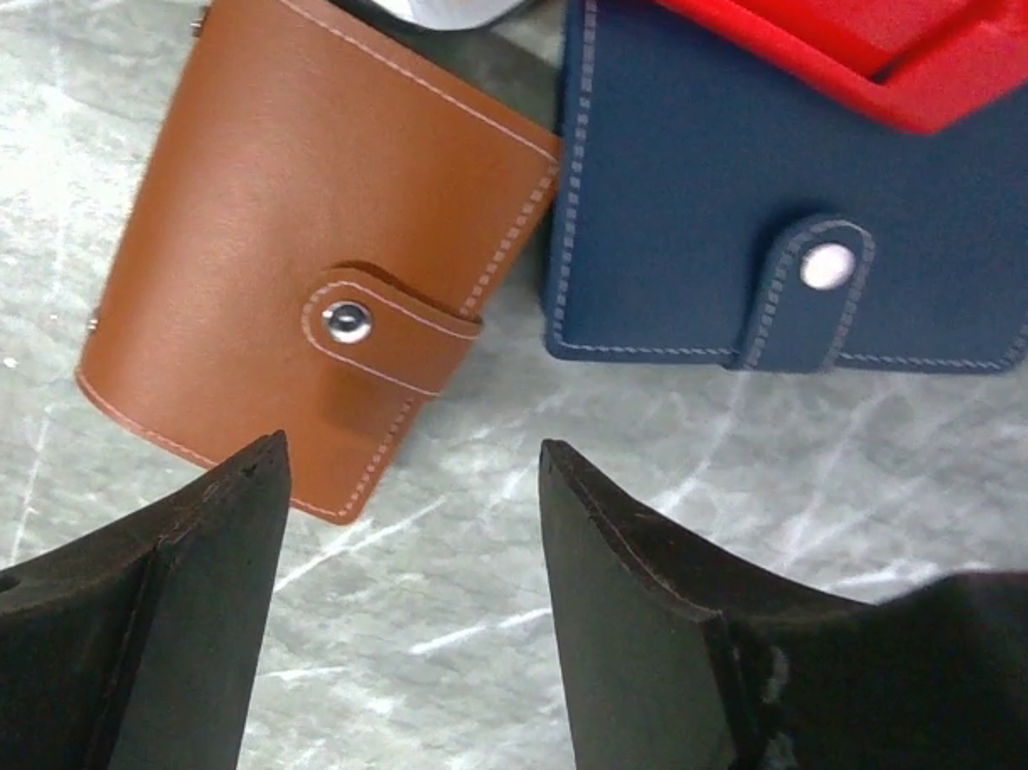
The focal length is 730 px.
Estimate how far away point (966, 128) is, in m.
0.14
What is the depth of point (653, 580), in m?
0.07
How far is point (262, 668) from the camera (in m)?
0.23
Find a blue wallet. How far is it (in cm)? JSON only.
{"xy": [789, 238], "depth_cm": 14.0}
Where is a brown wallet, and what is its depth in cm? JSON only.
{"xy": [348, 192], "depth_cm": 14.7}
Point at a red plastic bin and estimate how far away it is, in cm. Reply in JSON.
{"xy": [914, 37], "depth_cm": 11.8}
